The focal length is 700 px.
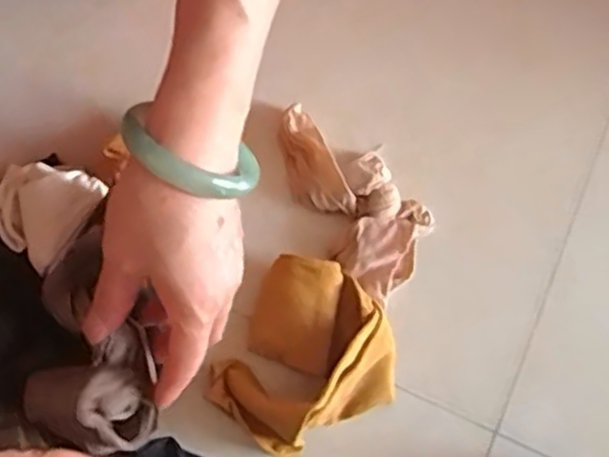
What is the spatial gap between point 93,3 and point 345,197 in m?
0.219

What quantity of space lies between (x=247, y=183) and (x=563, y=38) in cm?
29.2

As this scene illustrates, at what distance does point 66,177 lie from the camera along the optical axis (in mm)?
400

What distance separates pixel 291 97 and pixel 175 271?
0.637 ft

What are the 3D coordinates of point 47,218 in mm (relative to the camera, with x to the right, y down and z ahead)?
(-150, -6, 401)

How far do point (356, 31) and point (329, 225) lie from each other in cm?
14.3

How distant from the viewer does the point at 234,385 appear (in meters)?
0.419

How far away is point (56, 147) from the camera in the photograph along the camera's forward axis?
1.477ft

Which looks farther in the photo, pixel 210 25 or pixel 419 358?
pixel 419 358

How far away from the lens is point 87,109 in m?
0.456

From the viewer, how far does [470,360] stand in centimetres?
45.7

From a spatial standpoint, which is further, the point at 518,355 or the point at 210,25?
the point at 518,355

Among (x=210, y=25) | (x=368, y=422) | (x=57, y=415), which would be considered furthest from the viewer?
(x=368, y=422)

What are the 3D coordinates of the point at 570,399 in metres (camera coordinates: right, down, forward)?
(0.163, 0.104, 0.454)

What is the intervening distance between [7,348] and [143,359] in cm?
7.7

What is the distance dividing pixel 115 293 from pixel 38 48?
220 mm

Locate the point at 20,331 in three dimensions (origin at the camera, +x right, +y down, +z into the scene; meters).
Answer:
(-0.161, 0.058, 0.394)

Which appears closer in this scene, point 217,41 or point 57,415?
point 217,41

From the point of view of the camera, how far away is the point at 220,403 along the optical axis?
0.416m

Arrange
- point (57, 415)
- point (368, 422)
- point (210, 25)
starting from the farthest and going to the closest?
point (368, 422) → point (57, 415) → point (210, 25)

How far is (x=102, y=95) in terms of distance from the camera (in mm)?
457

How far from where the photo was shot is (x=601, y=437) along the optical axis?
1.487ft

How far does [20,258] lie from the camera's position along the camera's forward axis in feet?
1.340
